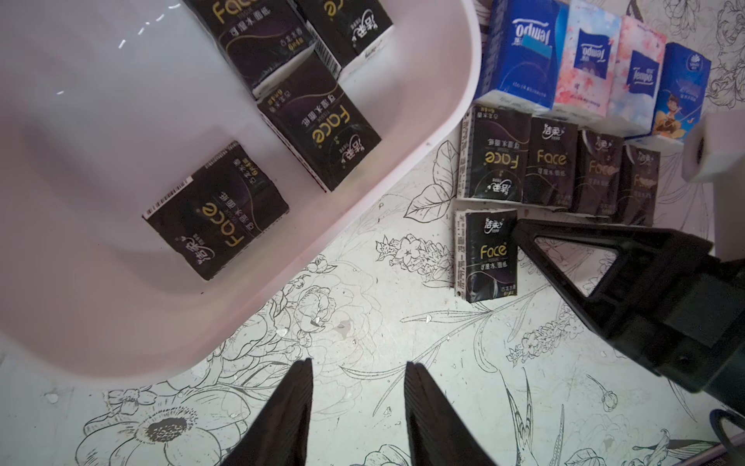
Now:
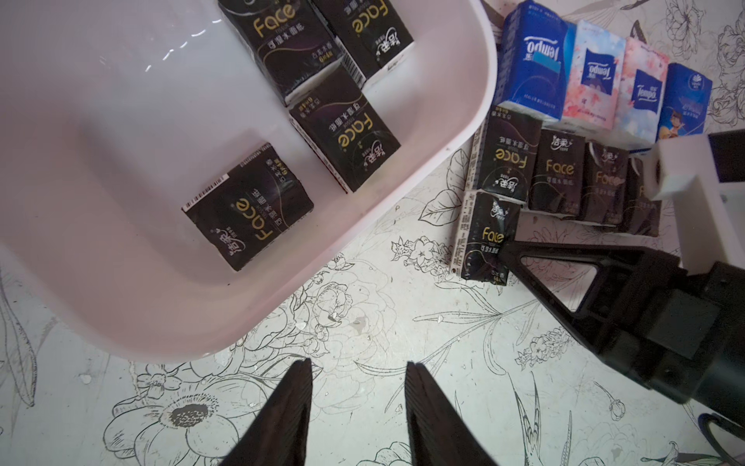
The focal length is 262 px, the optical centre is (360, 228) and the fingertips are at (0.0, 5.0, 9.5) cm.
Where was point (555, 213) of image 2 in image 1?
[547, 205]
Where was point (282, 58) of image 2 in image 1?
[246, 47]
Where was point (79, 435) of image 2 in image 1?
[49, 456]
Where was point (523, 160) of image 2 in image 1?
[515, 159]
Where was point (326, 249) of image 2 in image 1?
[305, 252]
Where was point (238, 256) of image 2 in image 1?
[207, 264]
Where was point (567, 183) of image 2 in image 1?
[559, 173]
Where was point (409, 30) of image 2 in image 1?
[388, 13]
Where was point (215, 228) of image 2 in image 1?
[181, 235]
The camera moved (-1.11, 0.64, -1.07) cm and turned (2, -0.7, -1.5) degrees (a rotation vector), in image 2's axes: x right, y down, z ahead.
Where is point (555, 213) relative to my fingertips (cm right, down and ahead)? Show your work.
In image 1: (547, 205)
Lens distortion: small
Corrected for the turn = (547, 205) rotated by (-2, 0.7, 1.5) degrees = (552, 219)
Disparity in y = 219 − 213 = 6 px, too small to triangulate
Depth ≈ 21.1 cm
Right of the camera = (x − centre x) × depth ÷ focal length = (555 − 360) × 21.1 ÷ 262 = 15.7 cm
Down from the camera = (y − centre y) × depth ÷ focal length = (213 − 228) × 21.1 ÷ 262 = -1.2 cm
From the fingertips = (right, down, depth) − fingertips = (15.7, -1.2, 21.1) − (0.0, 5.0, 9.5) = (15.7, -6.2, 11.6) cm
Between the fingers? no
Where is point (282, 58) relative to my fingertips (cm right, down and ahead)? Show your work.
In image 1: (246, 47)
Lens distortion: small
Corrected for the turn = (246, 47) rotated by (-2, 0.7, 1.5) degrees = (257, 58)
Disparity in x = 257 − 282 = -25 px
Pixels from centre = 257 − 360 = -103 px
Depth = (focal length × move right − pixels from centre × move ahead) ÷ disparity = (262 × (-1.11) − (-103) × (-1.07)) ÷ (-25) = (-290.82 − 110.21) ÷ (-25) = -401.03 ÷ (-25) = 16.0 cm
Right of the camera ≈ -4.8 cm
Down from the camera ≈ -9.8 cm
From the fingertips = (right, down, depth) − fingertips = (-4.8, -9.8, 16.0) − (0.0, 5.0, 9.5) = (-4.8, -14.8, 6.5) cm
Between the fingers? no
